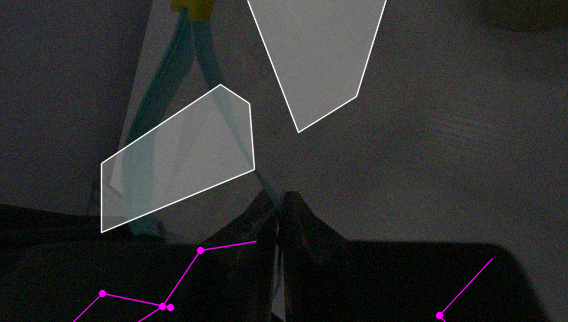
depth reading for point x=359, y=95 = 33.1 centimetres
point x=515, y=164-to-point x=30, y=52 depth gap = 19.6 centimetres
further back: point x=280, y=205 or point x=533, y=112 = point x=533, y=112
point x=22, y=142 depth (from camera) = 49.7 centimetres
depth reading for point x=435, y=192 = 29.1 centimetres
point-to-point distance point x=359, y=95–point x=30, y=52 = 50.5 centimetres
